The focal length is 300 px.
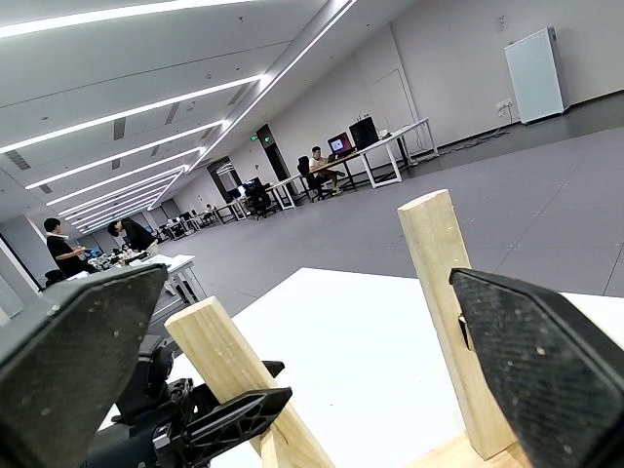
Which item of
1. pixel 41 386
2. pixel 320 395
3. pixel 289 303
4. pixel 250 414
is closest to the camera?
pixel 41 386

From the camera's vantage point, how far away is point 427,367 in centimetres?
37.3

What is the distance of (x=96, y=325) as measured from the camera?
65 mm

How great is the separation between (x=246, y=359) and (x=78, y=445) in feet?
0.530

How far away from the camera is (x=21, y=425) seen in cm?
4.7

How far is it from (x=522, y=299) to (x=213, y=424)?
195 millimetres

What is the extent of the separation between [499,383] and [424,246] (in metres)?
0.142

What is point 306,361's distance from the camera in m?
0.487

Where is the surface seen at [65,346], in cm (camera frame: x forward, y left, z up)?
(5.7, 4.8, -1.8)

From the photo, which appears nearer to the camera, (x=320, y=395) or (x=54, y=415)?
(x=54, y=415)

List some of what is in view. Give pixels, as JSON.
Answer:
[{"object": "tall back leg", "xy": [443, 311]}]

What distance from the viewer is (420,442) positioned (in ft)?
0.961

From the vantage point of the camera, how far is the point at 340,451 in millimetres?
320

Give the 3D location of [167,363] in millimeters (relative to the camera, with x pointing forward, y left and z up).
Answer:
(208, 101, -78)

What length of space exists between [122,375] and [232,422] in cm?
14.1

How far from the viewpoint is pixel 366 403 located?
36.4 centimetres

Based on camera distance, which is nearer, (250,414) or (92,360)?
(92,360)

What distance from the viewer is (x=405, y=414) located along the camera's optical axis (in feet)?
1.074
